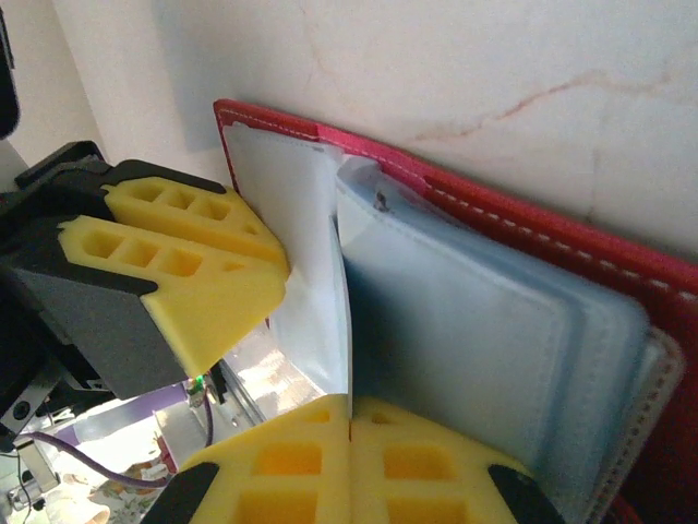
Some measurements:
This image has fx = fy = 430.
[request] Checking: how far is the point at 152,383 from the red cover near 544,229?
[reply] Around 125 mm.
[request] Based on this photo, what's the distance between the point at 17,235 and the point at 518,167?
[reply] Around 136 mm.
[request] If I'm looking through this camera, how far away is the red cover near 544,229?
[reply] Around 65 mm.
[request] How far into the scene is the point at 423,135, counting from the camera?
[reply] Around 82 mm.
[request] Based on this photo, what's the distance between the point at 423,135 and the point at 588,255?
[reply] Around 37 mm.
